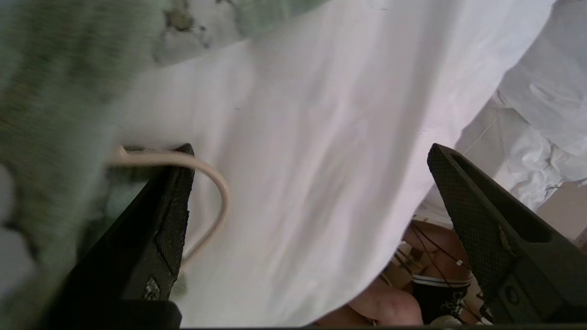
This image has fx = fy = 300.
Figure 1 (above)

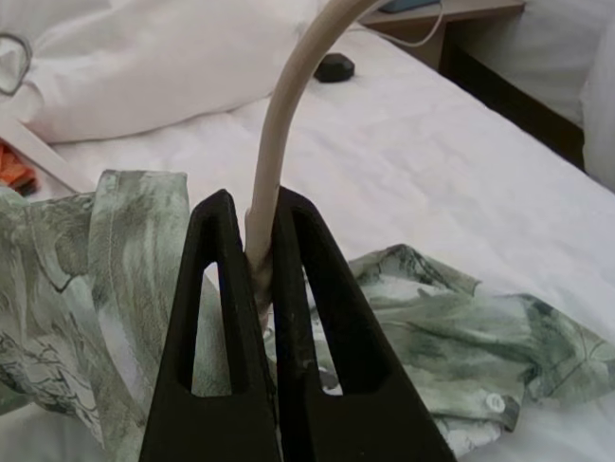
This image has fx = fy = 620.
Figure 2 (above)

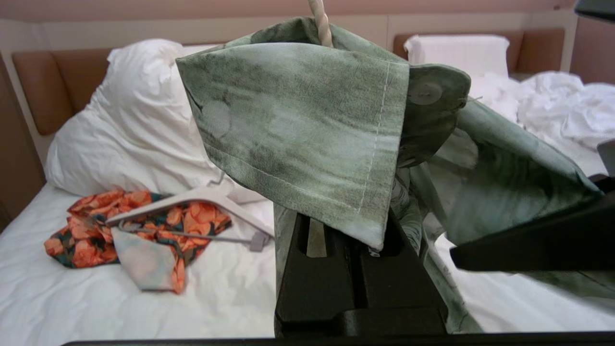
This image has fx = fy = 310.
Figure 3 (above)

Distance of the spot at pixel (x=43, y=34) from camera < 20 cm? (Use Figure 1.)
yes
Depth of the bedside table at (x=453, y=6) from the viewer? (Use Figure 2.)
about 132.8 cm
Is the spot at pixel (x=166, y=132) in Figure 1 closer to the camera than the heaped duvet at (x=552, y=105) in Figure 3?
yes
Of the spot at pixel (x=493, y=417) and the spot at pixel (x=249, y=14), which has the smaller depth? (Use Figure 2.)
the spot at pixel (x=493, y=417)
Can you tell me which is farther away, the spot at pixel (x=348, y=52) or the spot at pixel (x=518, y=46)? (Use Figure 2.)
the spot at pixel (x=518, y=46)
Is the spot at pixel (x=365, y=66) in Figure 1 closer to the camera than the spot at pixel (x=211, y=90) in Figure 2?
yes
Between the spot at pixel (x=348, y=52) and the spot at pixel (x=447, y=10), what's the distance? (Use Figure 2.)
about 44.0 cm
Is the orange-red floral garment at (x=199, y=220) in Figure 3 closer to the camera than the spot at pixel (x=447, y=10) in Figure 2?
yes
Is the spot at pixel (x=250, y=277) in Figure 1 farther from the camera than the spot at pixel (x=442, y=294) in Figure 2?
no
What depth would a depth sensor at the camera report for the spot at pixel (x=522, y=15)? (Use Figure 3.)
about 162.1 cm
